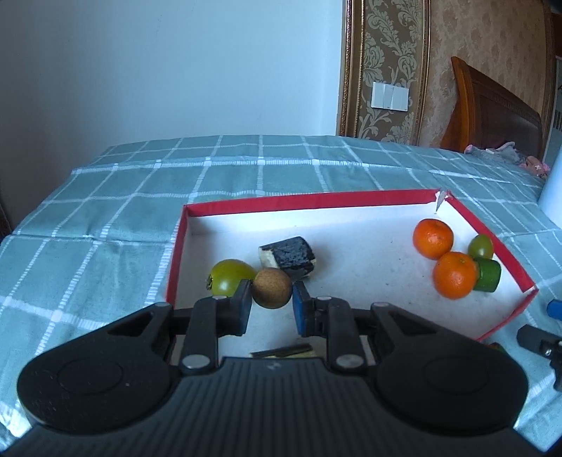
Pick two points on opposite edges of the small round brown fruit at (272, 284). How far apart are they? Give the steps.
Real span ≈ 2.3 cm
Edge pixels: (270, 308), (274, 268)
Span in the image = sqrt((274 - 270)^2 + (308 - 268)^2) = 40 px
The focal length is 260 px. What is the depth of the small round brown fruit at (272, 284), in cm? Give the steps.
Distance = focal length * real span / span in the image = 260 * 2.3 / 40 = 14.9 cm
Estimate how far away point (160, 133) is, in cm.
67.5
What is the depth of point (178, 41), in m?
0.547
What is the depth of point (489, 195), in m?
0.366
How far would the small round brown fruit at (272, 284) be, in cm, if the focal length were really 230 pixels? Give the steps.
Distance = focal length * real span / span in the image = 230 * 2.3 / 40 = 13.2 cm
